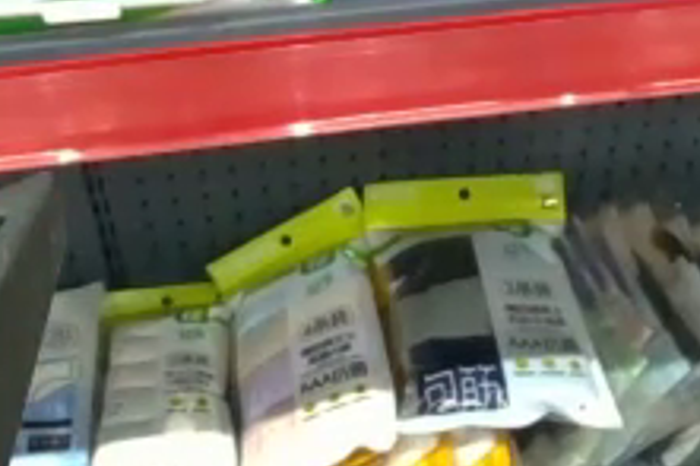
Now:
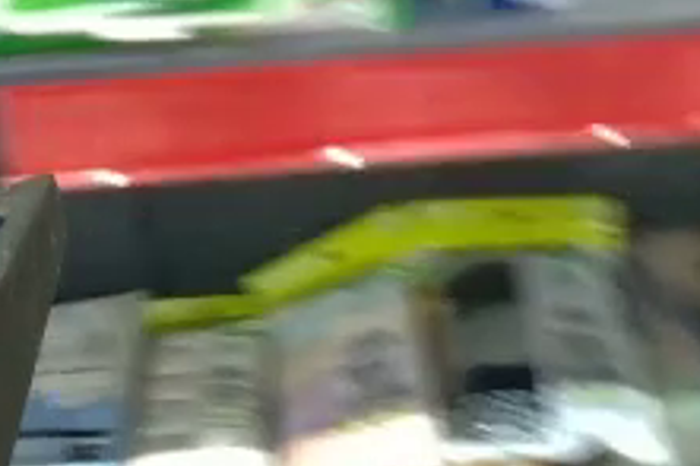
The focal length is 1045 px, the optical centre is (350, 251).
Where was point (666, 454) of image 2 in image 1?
[621, 419]
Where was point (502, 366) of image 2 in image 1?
[454, 341]
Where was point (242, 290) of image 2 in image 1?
[198, 278]
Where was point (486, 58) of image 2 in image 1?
[425, 31]
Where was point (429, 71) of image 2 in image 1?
[370, 45]
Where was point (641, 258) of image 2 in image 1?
[594, 231]
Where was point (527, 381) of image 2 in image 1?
[484, 354]
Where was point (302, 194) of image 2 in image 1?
[258, 179]
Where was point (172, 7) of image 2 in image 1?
out of view
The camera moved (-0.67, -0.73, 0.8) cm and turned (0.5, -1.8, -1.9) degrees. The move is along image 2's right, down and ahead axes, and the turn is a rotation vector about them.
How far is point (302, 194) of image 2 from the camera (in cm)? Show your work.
In image 1: (258, 179)
Lens distortion: small
With the camera's turn undone = (258, 179) rotated by (-0.5, 1.8, 1.9) degrees = (293, 186)
Disparity in x = 293 − 302 = -9 px, too small to triangulate
Depth ≈ 81.9 cm
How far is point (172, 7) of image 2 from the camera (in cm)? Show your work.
In image 1: out of view, so can't triangulate
Depth ≈ 38.2 cm
